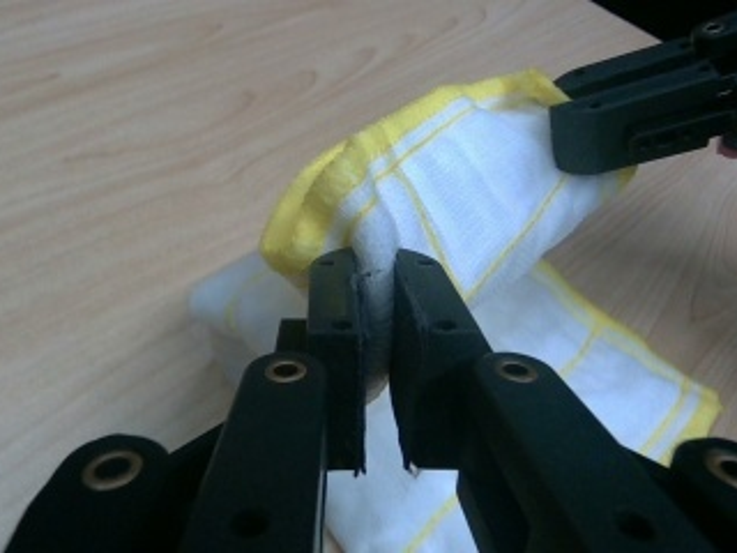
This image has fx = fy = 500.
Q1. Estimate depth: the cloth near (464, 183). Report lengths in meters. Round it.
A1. 0.12

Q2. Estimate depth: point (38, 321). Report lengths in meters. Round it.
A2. 0.16

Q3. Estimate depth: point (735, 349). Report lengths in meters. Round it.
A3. 0.23

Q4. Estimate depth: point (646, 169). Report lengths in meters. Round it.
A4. 0.29

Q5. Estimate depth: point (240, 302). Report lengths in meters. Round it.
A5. 0.18

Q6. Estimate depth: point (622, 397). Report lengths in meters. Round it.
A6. 0.19

